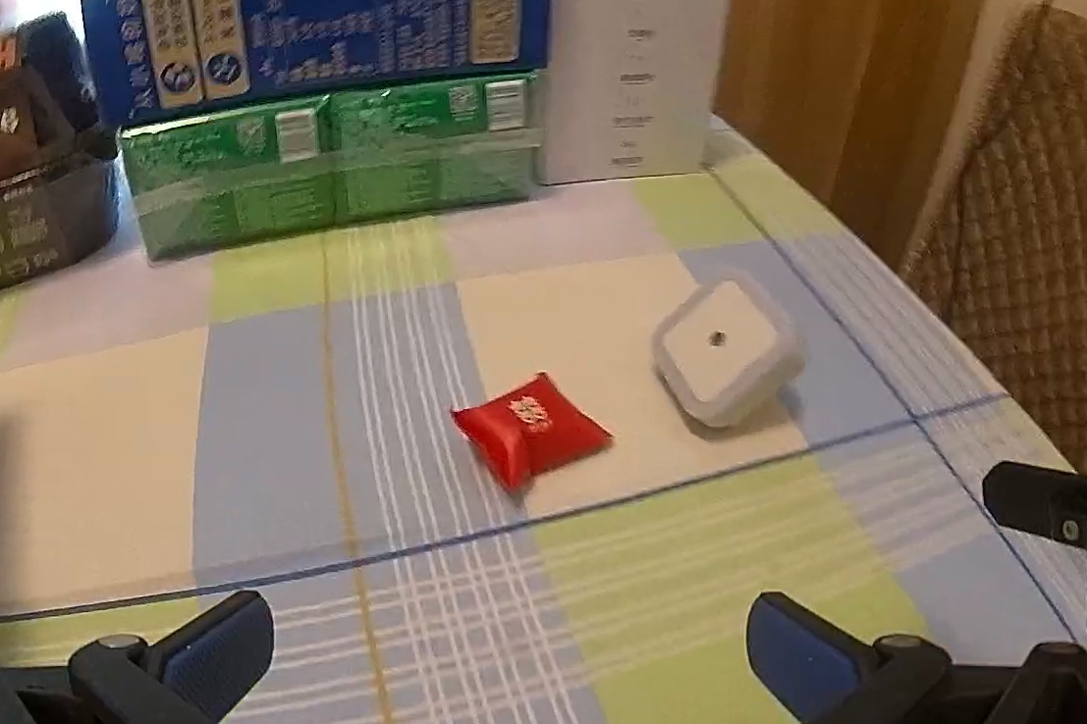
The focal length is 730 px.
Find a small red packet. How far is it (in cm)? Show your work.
Location: (528, 430)
Edges: (513, 390), (553, 468)
Apparent size = sqrt((553 - 513)^2 + (468 - 390)^2) = 88 px
True size: about 3.8 cm
Distance from the camera = focal length * true size / apparent size = 730 * 3.8 / 88 = 31.5 cm
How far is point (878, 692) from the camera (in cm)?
7.7
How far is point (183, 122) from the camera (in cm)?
37.5
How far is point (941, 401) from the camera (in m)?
0.363
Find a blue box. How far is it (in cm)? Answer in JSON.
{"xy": [387, 9], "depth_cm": 36.8}
